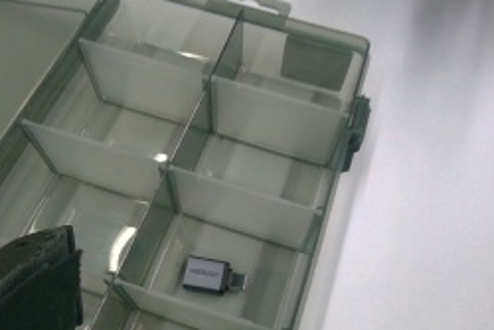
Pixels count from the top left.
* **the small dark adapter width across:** 0.014 m
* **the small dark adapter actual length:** 0.027 m
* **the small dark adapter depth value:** 0.188 m
